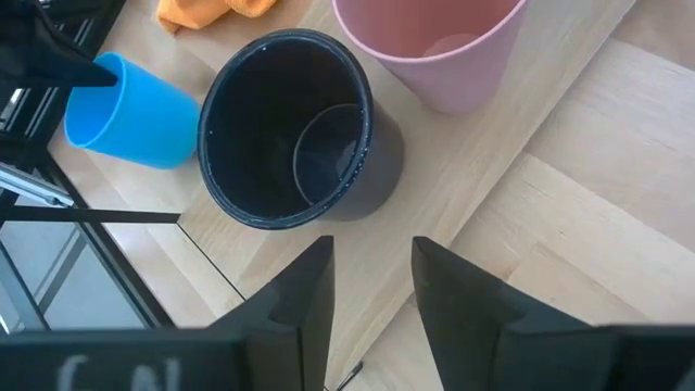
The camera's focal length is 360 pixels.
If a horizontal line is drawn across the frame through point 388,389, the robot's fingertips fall above it.
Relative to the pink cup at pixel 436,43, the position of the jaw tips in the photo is lower.
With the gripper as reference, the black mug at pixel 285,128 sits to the left.
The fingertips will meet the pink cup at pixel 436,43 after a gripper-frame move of 5.1 cm right, 6.8 cm up and 17.0 cm forward.
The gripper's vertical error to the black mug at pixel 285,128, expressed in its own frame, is 1.0 cm up.
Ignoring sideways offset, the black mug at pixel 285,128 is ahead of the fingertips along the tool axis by 16.2 cm.
